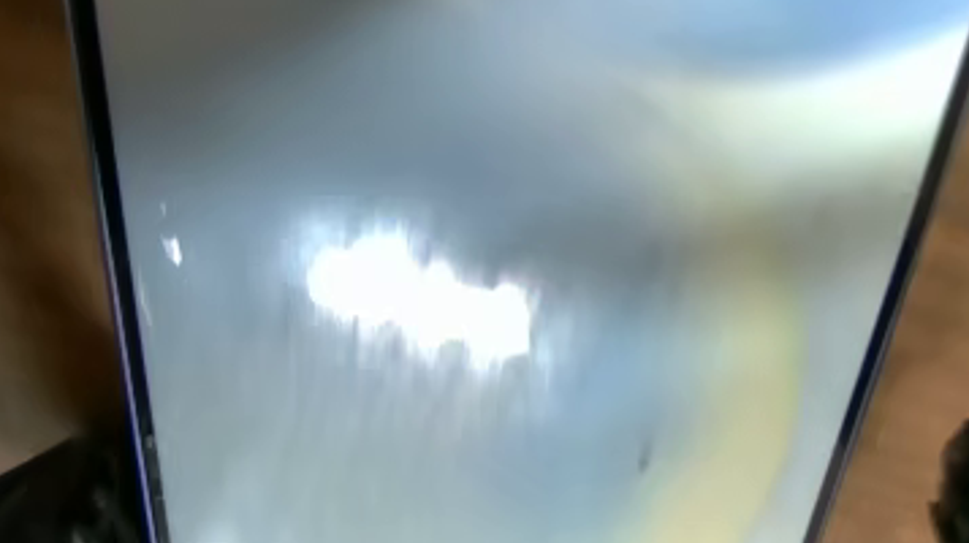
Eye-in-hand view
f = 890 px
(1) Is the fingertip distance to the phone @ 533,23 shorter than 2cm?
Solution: no
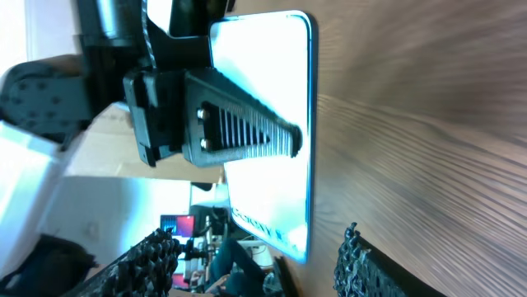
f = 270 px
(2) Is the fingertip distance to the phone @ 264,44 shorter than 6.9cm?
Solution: no
